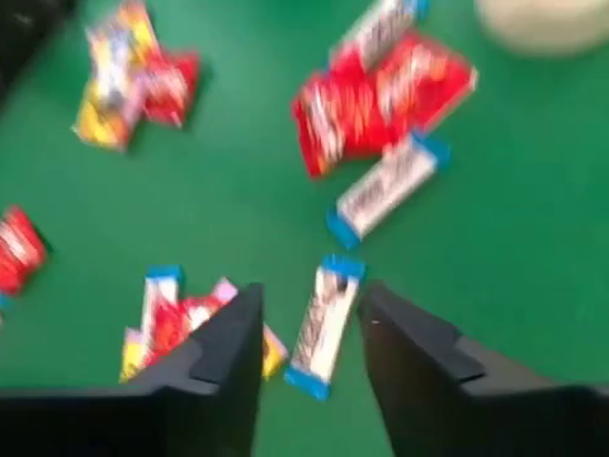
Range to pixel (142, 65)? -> 40.3 cm.
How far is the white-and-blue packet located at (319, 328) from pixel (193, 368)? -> 24.5 cm.
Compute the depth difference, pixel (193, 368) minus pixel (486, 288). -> -21.2 cm.
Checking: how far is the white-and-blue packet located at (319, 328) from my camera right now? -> 29.8 cm.
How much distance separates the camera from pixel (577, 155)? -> 27.2 cm.
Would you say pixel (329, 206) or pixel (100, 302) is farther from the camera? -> Pixel (100, 302).
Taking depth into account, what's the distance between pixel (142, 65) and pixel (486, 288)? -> 36.8 cm.
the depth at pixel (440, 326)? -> 8.0 cm.
